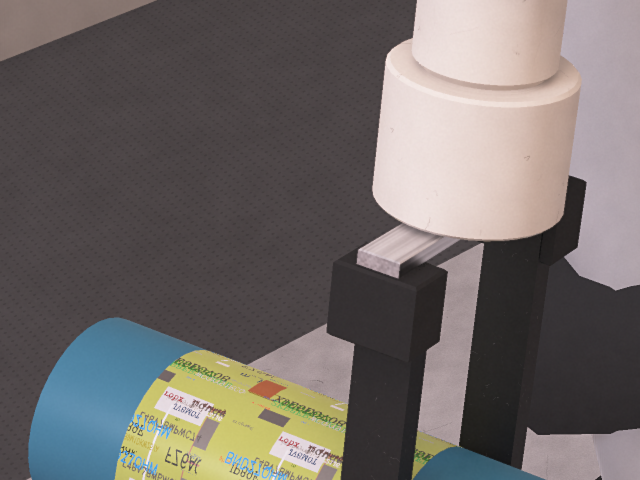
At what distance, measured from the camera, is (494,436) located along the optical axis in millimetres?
961

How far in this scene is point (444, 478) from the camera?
3.013ft

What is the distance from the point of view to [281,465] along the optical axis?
93.5cm

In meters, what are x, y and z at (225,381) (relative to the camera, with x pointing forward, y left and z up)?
(0.966, 0.035, -0.052)

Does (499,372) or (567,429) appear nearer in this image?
(499,372)

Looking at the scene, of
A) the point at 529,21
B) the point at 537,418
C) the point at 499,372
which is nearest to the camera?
the point at 529,21

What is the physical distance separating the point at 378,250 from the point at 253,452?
4.95 inches

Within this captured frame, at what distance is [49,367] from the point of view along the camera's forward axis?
10.929 feet

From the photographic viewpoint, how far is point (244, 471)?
3.083 feet

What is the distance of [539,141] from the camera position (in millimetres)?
851

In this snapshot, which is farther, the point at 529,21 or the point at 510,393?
the point at 510,393

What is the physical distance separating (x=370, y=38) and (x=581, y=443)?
242.1cm

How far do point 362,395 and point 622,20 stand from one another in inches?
13.54

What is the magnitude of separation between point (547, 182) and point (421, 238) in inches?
1.77

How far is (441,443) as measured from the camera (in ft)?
3.088

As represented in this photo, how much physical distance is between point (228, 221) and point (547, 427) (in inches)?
89.36

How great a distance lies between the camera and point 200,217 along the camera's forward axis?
354.6 centimetres

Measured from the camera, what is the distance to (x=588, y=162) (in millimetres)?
1196

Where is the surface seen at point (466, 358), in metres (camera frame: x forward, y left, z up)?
(1.556, -0.086, -0.070)

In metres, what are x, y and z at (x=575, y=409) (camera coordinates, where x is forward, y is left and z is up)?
(1.243, -0.120, -0.080)

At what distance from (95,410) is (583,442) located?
0.546m

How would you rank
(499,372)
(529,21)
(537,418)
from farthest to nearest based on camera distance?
(537,418) → (499,372) → (529,21)

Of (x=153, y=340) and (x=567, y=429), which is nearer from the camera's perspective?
(x=153, y=340)
